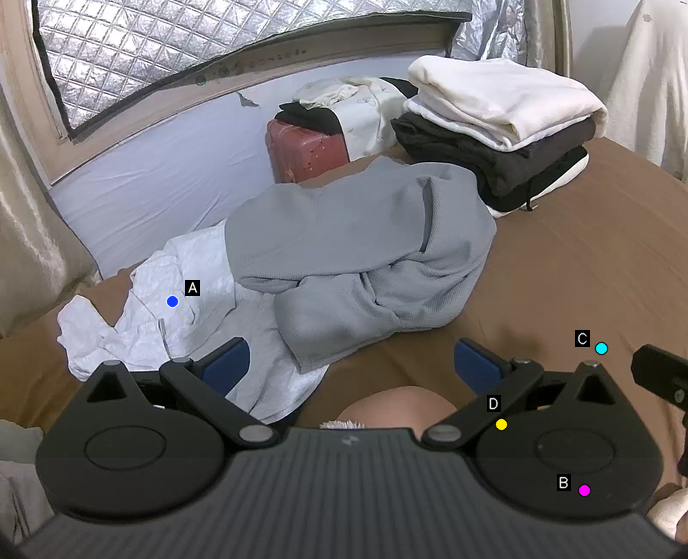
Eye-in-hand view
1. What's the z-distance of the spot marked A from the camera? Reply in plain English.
Its depth is about 423mm.
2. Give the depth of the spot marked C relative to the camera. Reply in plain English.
Around 271mm.
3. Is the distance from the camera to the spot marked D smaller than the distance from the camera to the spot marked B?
no
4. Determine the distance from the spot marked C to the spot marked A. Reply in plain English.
Best guess: 563mm.
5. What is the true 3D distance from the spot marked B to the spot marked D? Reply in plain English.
Roughly 27mm in a straight line.
